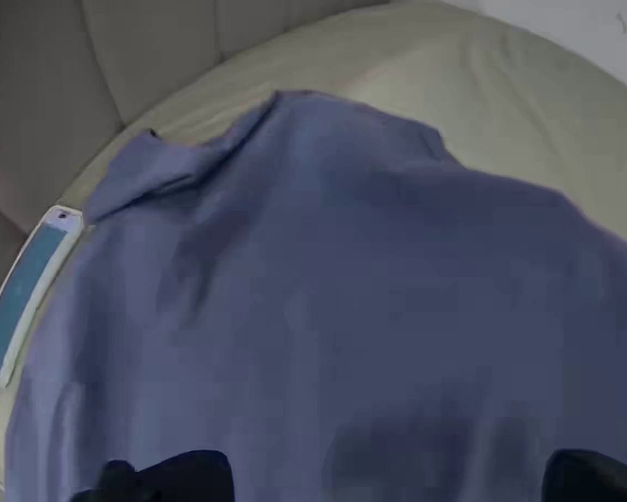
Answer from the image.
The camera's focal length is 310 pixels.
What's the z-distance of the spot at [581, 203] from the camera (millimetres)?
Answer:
around 179 millimetres
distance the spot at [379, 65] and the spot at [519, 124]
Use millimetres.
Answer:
around 156 millimetres
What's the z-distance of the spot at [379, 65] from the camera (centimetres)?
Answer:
around 29.9 centimetres
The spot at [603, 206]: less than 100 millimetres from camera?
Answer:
no
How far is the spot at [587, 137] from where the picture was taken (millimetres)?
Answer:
around 232 millimetres
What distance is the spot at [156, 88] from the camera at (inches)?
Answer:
around 12.7 inches
